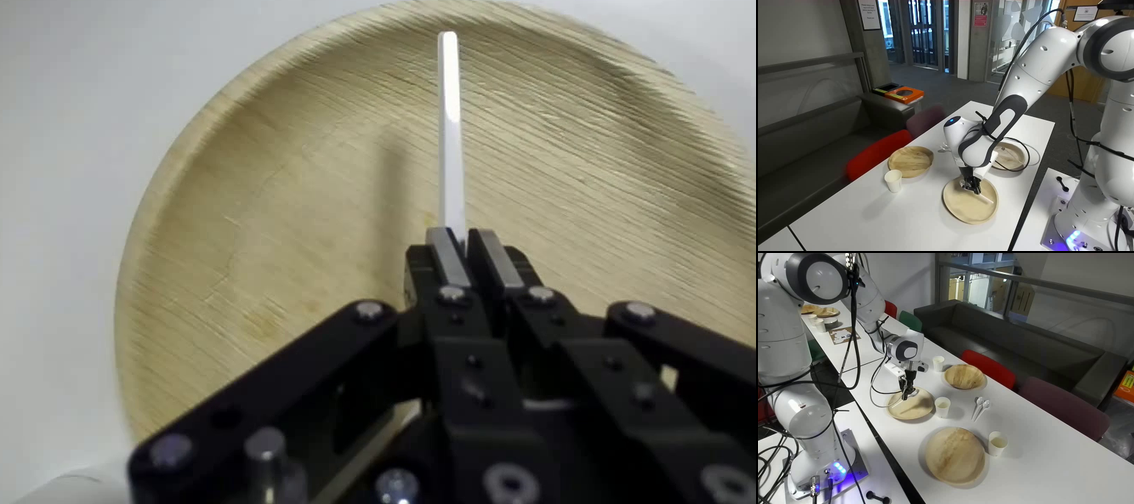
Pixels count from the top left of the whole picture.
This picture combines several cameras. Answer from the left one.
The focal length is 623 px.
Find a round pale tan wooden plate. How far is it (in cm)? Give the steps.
Location: (287, 190)
Edge pixels: (127, 238), (754, 165)
Apparent size = √((754 − 127)² + (238 − 165)²) = 631 px
True size ≈ 22.3 cm
Depth = focal length × true size / apparent size = 623 × 22.3 / 631 = 22.0 cm
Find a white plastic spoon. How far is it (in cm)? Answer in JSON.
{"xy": [450, 130], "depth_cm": 18.8}
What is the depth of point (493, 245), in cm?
15.7
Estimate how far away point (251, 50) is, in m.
0.257
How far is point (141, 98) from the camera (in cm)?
26.2
